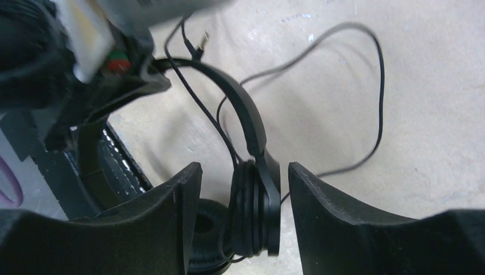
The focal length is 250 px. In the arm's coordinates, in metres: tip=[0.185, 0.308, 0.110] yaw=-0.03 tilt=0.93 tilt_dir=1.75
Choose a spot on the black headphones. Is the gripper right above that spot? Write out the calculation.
Black headphones: pixel (241, 226)
Spot straight below the gripper: (254, 163)
Offset right in the picture ≈ -0.006 m
Offset up in the picture ≈ -0.041 m
Picture right, in the arm's axes = (cos(yaw), sin(yaw)) = (cos(-0.03), sin(-0.03)) = (1.000, -0.030)
Picture up, in the arm's axes = (-sin(yaw), cos(yaw)) = (0.030, 1.000)
Move = offset right * picture right + offset up * picture up = -0.006 * (1.000, -0.030) + (-0.041) * (0.030, 1.000) = (-0.007, -0.041) m
Goal = tip + move = (0.185, 0.308) + (-0.007, -0.041) = (0.178, 0.267) m
Length of the move = sqrt((-0.007)^2 + (-0.041)^2) = 0.042 m
Lined up (within 0.02 m)? 0.042 >= 0.02, so no
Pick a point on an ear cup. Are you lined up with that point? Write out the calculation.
Ear cup: pixel (207, 263)
Spot straight below the gripper: (254, 163)
Offset right in the picture ≈ -0.040 m
Offset up in the picture ≈ -0.081 m
Picture right, in the arm's axes = (cos(yaw), sin(yaw)) = (cos(-0.03), sin(-0.03)) = (1.000, -0.030)
Picture up, in the arm's axes = (-sin(yaw), cos(yaw)) = (0.030, 1.000)
Move = offset right * picture right + offset up * picture up = -0.040 * (1.000, -0.030) + (-0.081) * (0.030, 1.000) = (-0.042, -0.080) m
Goal = tip + move = (0.185, 0.308) + (-0.042, -0.080) = (0.143, 0.228) m
Length of the move = sqrt((-0.042)^2 + (-0.080)^2) = 0.090 m
Lined up (within 0.02 m)? 0.090 >= 0.02, so no
